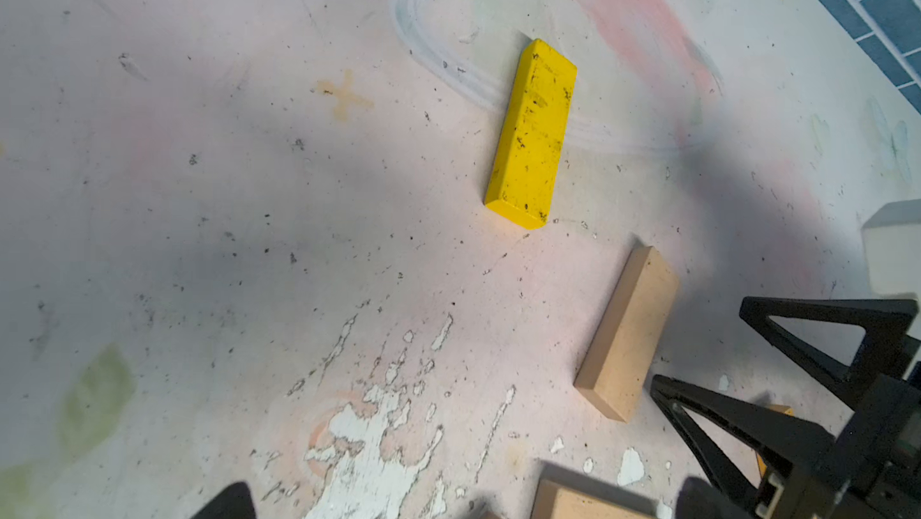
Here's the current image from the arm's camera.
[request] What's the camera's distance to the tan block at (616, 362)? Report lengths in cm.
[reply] 22 centimeters.
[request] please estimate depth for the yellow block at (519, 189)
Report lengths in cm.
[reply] 21 centimeters.
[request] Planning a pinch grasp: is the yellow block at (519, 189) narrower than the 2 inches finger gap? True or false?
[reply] True.
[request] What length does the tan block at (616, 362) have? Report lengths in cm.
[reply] 9 centimeters.
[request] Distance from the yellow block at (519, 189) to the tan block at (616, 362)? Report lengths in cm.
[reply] 10 centimeters.
